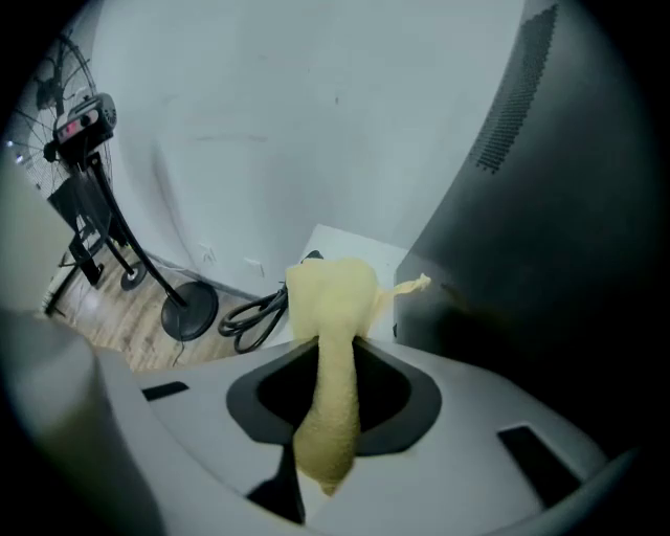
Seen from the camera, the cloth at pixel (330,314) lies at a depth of 0.106m.
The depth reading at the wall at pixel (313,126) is 0.293m.
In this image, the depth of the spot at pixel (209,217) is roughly 0.514m.
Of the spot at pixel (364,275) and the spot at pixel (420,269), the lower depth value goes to the spot at pixel (364,275).
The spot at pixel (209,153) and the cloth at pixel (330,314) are 0.576m apart.
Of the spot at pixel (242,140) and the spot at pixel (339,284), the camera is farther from the spot at pixel (242,140).
